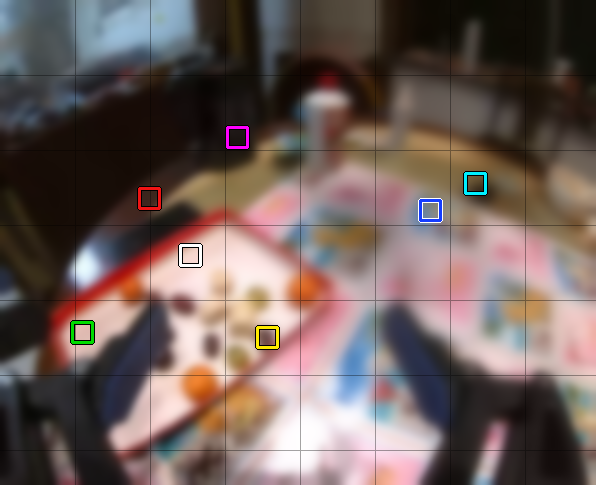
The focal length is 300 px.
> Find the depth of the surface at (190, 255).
0.386 metres.
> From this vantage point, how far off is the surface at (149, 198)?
The depth is 0.557 metres.
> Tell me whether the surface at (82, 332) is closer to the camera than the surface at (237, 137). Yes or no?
Yes.
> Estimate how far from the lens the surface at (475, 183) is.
About 0.559 metres.
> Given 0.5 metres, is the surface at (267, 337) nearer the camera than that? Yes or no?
Yes.
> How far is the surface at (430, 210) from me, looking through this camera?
It's about 0.480 metres away.
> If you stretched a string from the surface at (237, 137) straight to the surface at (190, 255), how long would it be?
0.319 metres or so.
